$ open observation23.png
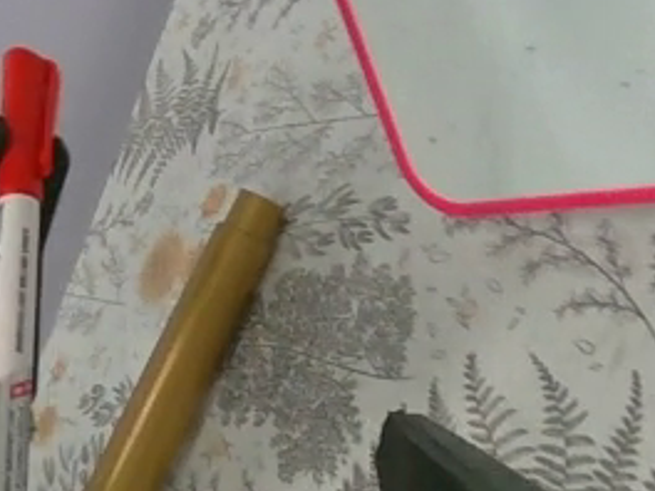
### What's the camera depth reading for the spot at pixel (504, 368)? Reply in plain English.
Roughly 16.2 inches from the viewpoint.

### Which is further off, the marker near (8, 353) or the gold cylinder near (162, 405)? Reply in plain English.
The gold cylinder is deeper.

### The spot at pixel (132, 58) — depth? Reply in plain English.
33.1 inches from the camera.

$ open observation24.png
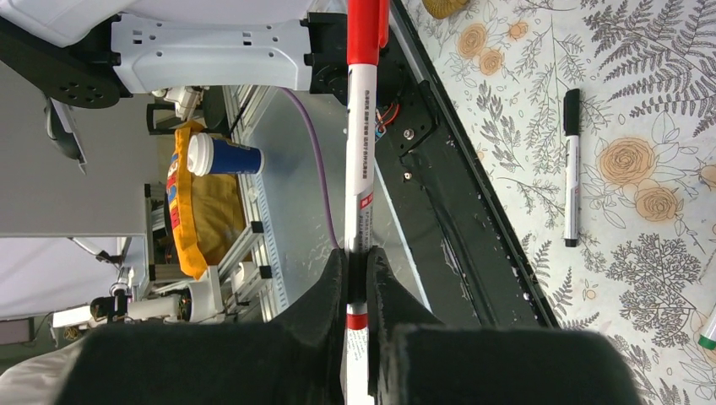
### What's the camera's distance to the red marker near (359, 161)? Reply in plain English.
Maybe 4.9 inches.

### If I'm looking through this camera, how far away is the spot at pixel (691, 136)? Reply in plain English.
It's about 10.6 inches away.

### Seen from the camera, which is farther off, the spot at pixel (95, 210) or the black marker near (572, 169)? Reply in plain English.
The spot at pixel (95, 210), it's more distant.

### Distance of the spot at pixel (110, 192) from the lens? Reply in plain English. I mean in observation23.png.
Its depth is about 28.6 inches.

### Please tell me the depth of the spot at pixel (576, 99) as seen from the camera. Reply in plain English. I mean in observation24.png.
That's 12.8 inches.

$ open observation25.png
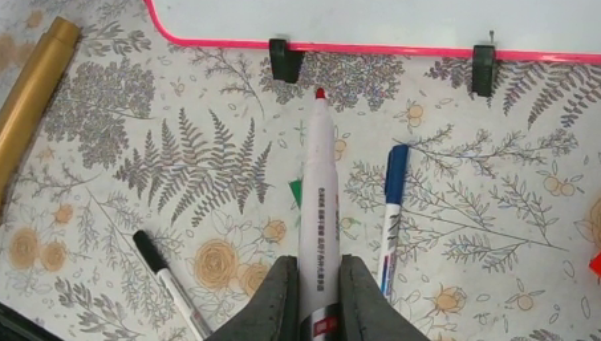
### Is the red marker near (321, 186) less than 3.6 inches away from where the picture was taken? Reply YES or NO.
NO

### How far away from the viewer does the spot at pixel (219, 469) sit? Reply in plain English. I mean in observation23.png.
I'd estimate 20.6 inches.

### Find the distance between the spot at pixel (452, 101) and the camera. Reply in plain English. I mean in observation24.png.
Around 17.3 inches.

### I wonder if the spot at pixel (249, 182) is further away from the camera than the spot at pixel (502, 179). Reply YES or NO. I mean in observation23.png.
YES

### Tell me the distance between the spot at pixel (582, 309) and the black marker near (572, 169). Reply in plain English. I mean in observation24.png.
About 4.9 inches, straight-line.

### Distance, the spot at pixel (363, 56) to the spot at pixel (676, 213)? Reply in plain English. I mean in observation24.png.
approx 11.5 inches

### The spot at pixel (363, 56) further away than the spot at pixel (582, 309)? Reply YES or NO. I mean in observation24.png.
NO

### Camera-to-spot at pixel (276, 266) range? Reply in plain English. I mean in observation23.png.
Its depth is about 21.5 inches.

